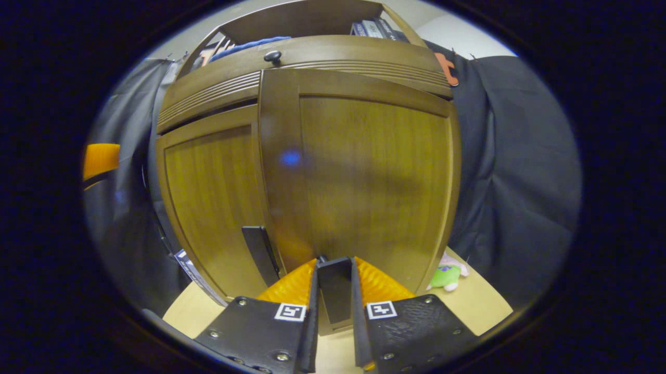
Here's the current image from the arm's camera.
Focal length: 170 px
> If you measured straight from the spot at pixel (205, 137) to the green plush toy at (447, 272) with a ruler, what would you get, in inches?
Going straight from the spot at pixel (205, 137) to the green plush toy at (447, 272) covers 27.9 in.
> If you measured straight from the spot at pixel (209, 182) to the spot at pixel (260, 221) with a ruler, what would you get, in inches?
Going straight from the spot at pixel (209, 182) to the spot at pixel (260, 221) covers 4.1 in.
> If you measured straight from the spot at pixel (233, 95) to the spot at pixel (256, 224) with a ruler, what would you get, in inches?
Going straight from the spot at pixel (233, 95) to the spot at pixel (256, 224) covers 8.4 in.
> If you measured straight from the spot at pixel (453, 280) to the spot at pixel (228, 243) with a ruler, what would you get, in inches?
Going straight from the spot at pixel (453, 280) to the spot at pixel (228, 243) covers 25.0 in.
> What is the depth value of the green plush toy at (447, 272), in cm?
The camera sees the green plush toy at (447, 272) at a depth of 38.4 cm.
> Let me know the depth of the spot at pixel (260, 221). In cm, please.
The spot at pixel (260, 221) appears at a camera distance of 22.4 cm.
